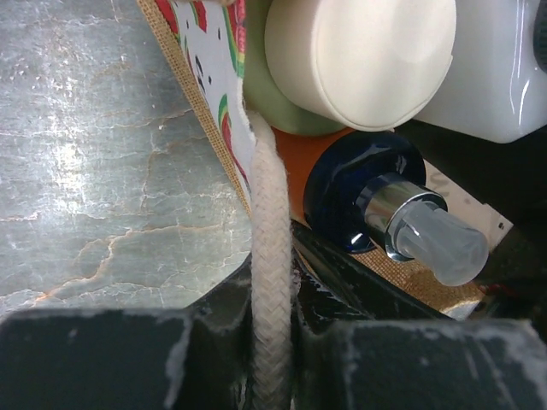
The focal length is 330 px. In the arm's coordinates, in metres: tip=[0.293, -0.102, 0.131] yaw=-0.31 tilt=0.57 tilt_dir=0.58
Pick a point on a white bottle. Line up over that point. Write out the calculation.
White bottle: at (491, 98)
Spot straight below the gripper: (214, 165)
Offset right in the image ≈ 0.062 m
Offset up in the image ≈ 0.066 m
Image right, in the arm's axes = (cos(yaw), sin(yaw)) = (cos(-0.31), sin(-0.31)) = (0.952, -0.305)
Image up, in the arm's axes = (-sin(yaw), cos(yaw)) = (0.305, 0.952)
Move = offset right · image right + offset up · image up = 0.062 · (0.952, -0.305) + 0.066 · (0.305, 0.952) = (0.079, 0.044) m
Target = tip + move = (0.293, -0.102) + (0.079, 0.044) = (0.372, -0.058) m
Distance to move = √(0.079² + 0.044²) = 0.090 m
Lined up before moving (within 0.02 m)? 0.090 ≥ 0.02, so no
